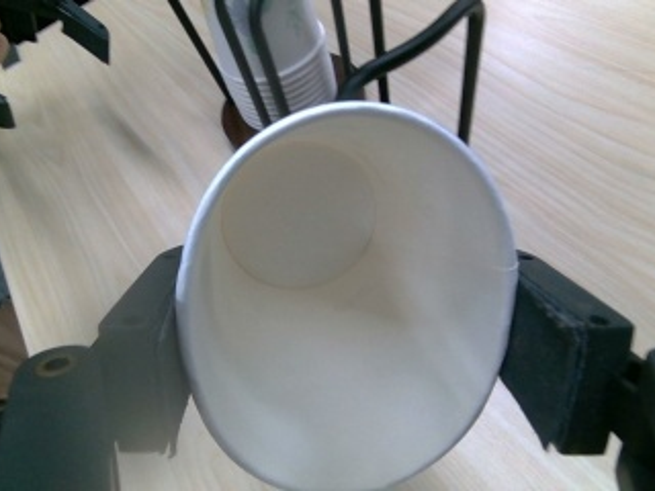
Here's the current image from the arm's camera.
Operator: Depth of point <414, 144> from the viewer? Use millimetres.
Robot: 85 millimeters
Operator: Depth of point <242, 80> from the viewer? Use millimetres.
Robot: 270 millimeters
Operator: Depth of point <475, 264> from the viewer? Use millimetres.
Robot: 92 millimeters
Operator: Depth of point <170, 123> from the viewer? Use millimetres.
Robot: 352 millimeters
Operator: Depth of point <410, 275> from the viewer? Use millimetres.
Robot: 120 millimeters
